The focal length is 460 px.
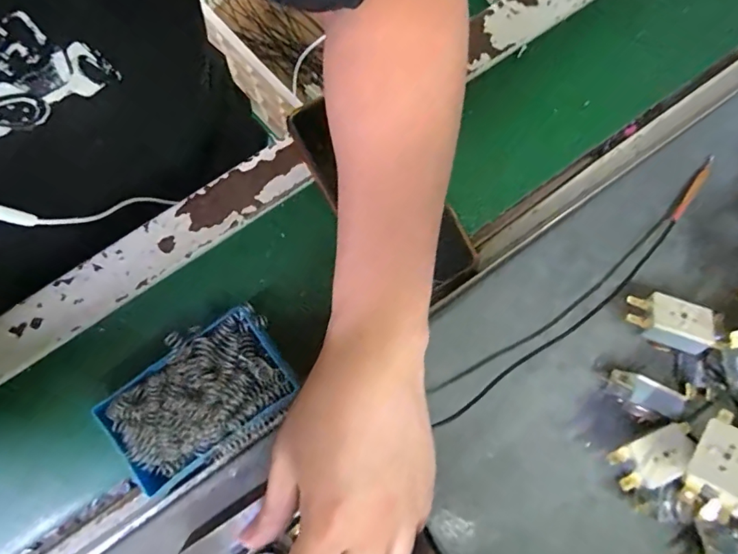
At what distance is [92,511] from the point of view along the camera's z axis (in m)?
0.323

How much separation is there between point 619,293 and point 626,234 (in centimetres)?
4.5

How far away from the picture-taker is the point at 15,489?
12.48 inches

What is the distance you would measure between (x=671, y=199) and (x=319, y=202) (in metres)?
0.260

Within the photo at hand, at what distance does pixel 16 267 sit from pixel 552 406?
38.0 centimetres

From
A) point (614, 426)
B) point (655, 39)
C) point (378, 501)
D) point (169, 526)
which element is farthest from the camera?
point (655, 39)

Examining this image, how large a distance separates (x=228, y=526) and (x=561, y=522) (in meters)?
0.217

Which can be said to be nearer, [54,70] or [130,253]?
[54,70]

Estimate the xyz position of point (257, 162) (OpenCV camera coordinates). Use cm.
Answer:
(-8.3, -8.5, 34.3)

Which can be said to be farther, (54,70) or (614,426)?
(614,426)

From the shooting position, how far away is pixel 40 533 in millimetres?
317

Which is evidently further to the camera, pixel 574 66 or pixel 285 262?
pixel 574 66

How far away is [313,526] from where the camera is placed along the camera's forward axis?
0.209 meters

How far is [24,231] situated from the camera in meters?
0.313

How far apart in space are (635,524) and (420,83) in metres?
0.321

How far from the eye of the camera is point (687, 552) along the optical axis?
312mm

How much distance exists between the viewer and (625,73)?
38.4 cm

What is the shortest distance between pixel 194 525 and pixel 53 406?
133mm

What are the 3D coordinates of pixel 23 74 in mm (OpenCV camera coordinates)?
(-154, -90, 205)

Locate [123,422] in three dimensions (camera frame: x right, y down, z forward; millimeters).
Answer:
(-155, 92, 291)

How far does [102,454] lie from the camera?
324 millimetres

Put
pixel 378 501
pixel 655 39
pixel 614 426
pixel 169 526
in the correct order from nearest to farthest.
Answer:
pixel 378 501
pixel 169 526
pixel 614 426
pixel 655 39

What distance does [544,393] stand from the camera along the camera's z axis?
1.033 feet
